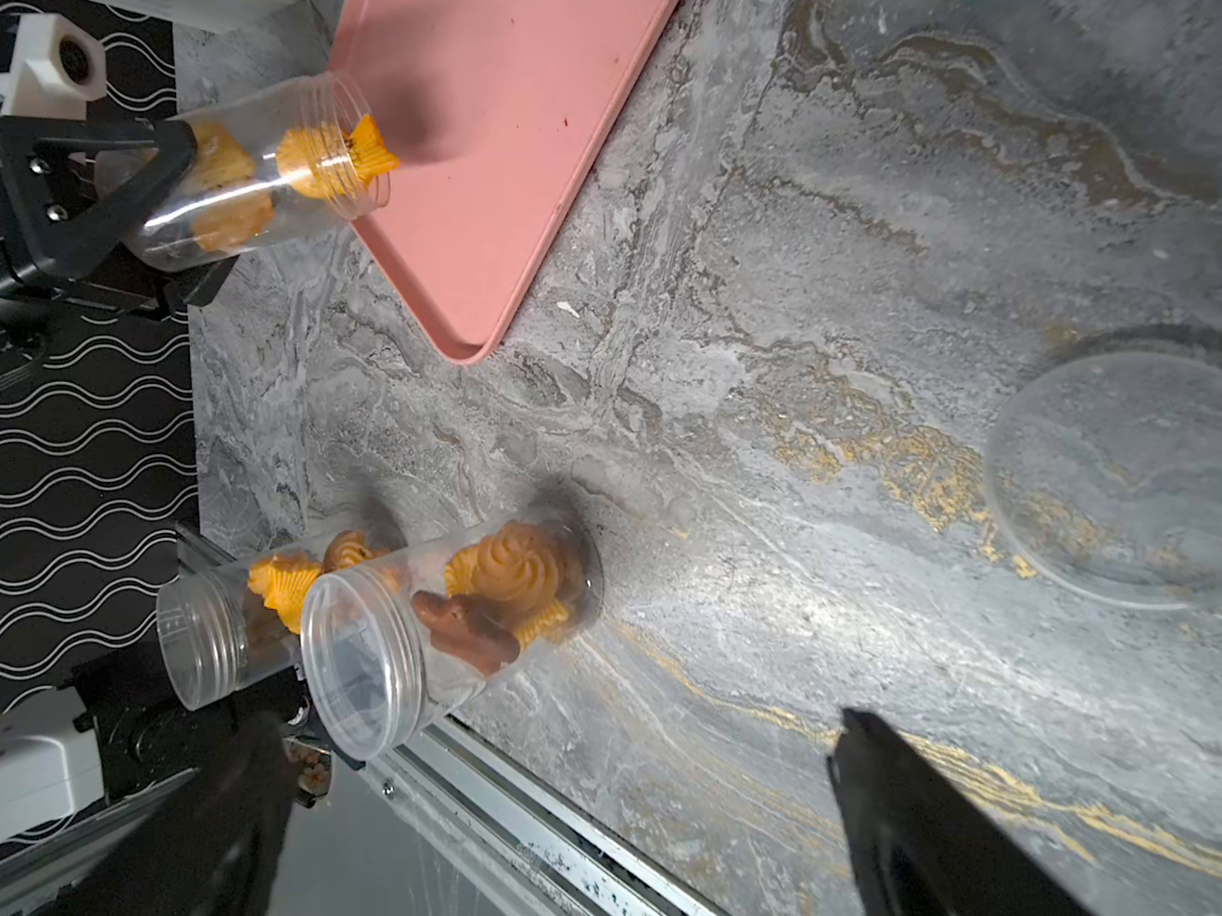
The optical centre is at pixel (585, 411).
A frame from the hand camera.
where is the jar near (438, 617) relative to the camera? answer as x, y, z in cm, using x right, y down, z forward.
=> (-5.1, 7.8, 24.1)
